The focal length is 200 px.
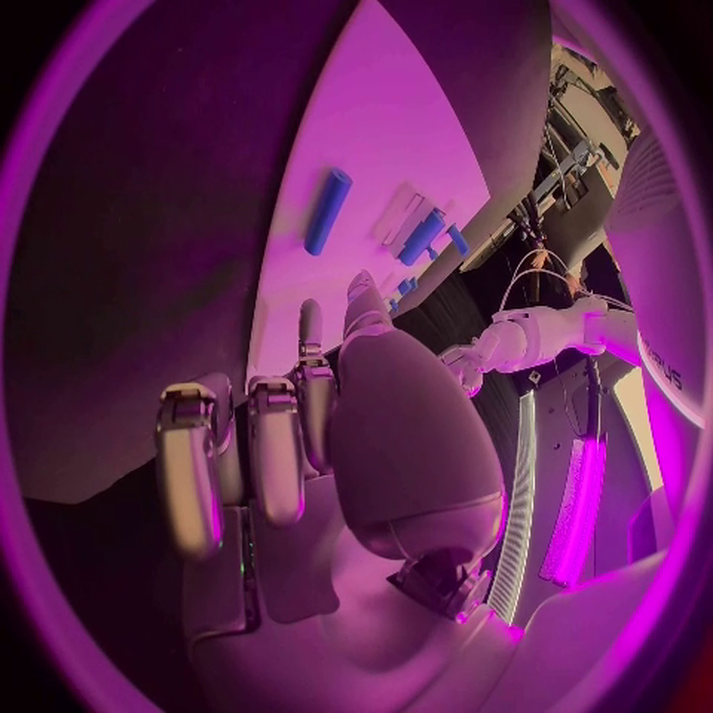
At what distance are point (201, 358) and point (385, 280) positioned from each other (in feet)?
0.861

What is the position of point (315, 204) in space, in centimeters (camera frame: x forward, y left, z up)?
(11.5, 2.3, 7.9)

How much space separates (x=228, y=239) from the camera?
0.099 m

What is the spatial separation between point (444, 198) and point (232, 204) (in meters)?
0.226

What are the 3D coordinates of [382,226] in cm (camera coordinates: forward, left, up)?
(17.5, -3.0, 10.0)

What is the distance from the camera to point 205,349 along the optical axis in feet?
0.520

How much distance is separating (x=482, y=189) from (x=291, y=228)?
304 mm

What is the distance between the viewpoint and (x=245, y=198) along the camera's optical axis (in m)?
0.087

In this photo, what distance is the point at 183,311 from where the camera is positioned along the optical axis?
111 millimetres

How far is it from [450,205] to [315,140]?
216 millimetres

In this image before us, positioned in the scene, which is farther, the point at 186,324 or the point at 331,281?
the point at 331,281

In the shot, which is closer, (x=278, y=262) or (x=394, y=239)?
(x=278, y=262)

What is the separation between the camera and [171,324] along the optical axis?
4.31 inches

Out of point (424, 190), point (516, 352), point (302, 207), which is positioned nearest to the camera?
point (302, 207)

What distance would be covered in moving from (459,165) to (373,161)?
125mm

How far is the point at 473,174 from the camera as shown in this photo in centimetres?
18.3

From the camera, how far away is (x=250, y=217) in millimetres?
98

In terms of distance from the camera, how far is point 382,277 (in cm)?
28.6

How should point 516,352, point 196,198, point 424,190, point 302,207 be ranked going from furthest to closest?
point 516,352, point 424,190, point 302,207, point 196,198

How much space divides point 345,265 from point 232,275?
11.4cm

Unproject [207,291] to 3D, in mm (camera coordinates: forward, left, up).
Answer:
(116, 100, 36)

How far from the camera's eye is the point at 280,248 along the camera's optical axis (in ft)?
0.416

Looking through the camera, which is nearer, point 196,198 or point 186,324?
point 196,198
